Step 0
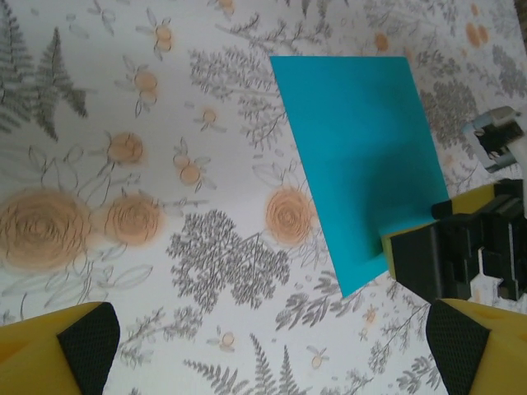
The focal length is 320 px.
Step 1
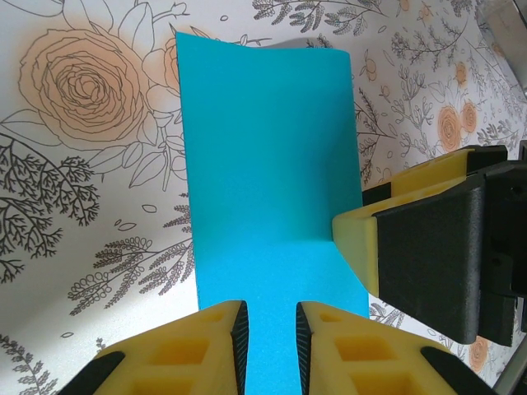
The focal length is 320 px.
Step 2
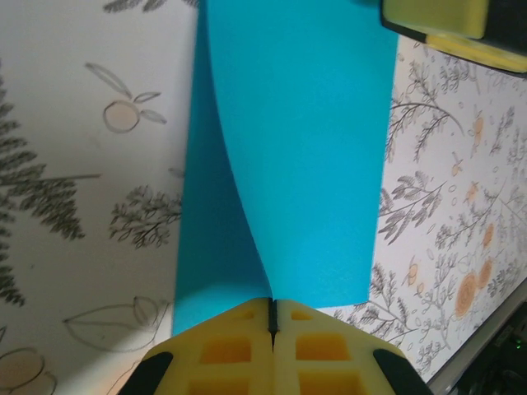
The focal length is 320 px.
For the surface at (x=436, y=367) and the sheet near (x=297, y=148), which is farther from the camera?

the surface at (x=436, y=367)

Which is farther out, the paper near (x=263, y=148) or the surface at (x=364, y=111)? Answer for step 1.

the surface at (x=364, y=111)

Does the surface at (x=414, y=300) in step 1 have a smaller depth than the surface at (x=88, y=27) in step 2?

no

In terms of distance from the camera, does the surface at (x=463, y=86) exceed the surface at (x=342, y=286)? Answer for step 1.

yes

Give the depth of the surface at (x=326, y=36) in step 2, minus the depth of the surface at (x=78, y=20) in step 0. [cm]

-5.8 cm

